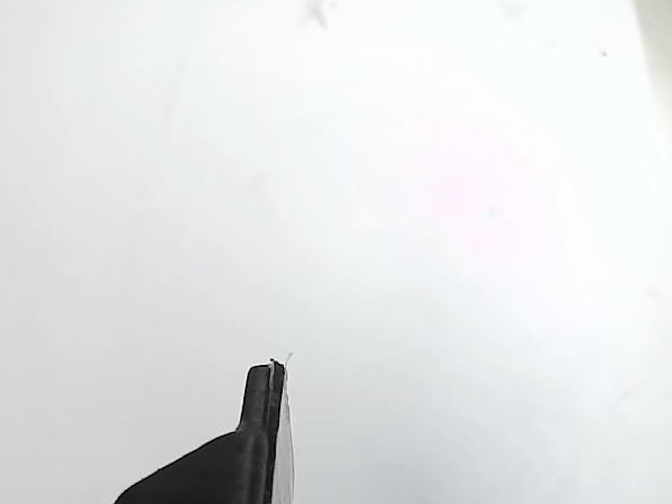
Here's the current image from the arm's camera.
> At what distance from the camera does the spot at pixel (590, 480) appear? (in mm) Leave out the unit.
297
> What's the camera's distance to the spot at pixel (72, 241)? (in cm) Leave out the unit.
34.9
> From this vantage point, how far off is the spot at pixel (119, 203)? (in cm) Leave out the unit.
35.7
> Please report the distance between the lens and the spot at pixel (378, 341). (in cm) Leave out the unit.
32.6
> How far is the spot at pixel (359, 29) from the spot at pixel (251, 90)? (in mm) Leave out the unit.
68
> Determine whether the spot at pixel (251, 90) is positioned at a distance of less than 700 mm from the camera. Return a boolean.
true
